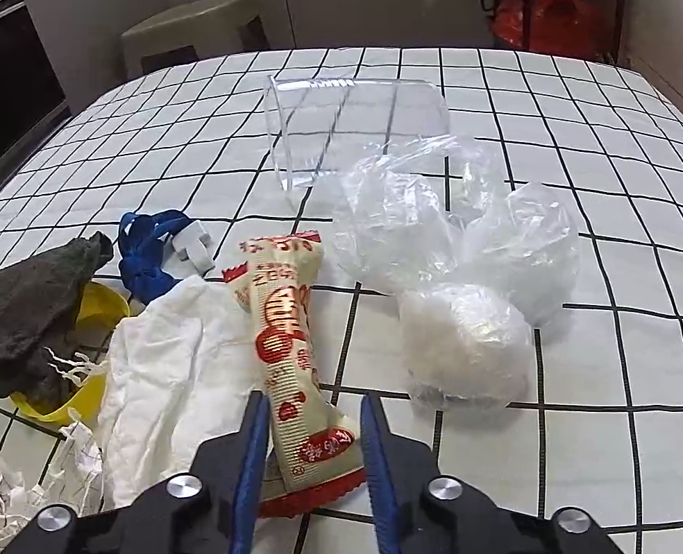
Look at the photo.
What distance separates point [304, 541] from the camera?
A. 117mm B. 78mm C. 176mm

A

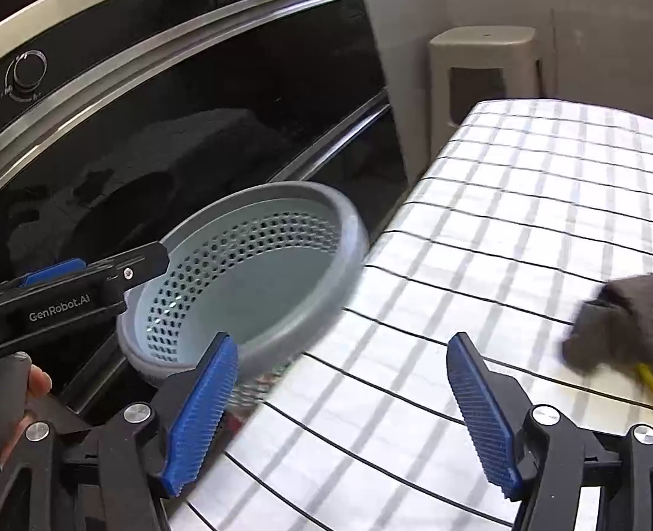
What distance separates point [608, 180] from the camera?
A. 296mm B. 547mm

A

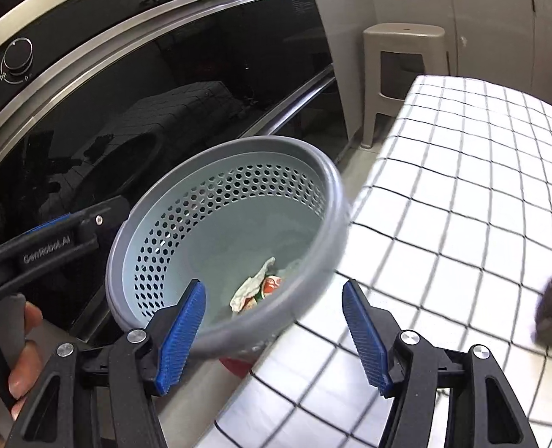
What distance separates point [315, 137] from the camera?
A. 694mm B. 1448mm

A

